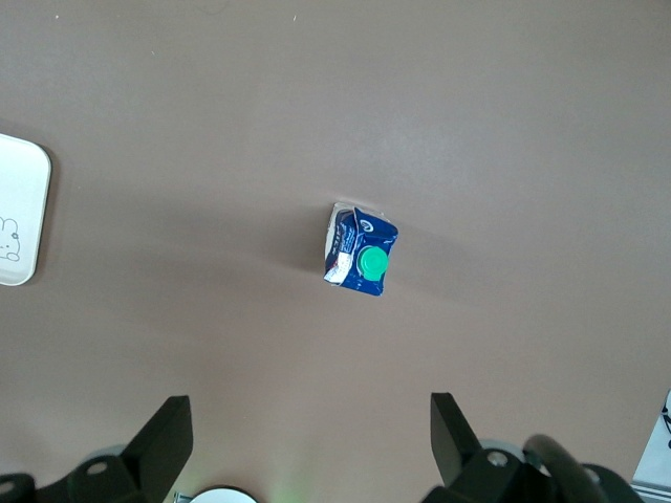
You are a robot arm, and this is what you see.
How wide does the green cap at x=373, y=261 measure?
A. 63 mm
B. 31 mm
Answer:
B
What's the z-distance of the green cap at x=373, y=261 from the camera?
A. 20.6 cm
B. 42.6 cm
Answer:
B
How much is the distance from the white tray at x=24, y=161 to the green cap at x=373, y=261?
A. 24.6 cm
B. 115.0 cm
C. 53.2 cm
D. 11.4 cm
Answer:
C
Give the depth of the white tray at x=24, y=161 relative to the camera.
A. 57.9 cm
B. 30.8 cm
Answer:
A
